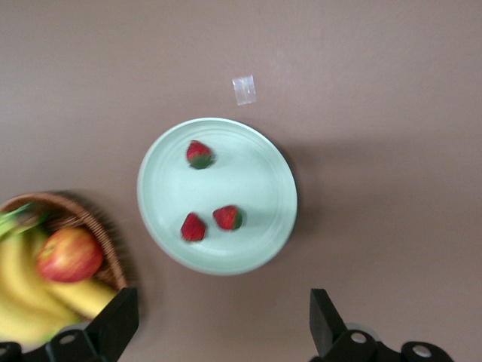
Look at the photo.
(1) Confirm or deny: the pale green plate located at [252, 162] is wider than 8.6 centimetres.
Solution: yep
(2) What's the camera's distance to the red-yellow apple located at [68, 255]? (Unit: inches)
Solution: 14.2 inches
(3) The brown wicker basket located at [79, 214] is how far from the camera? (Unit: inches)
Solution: 15.1 inches
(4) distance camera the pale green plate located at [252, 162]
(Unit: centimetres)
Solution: 35.3 centimetres
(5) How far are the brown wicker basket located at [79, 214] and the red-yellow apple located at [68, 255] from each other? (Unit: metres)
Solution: 0.053 metres
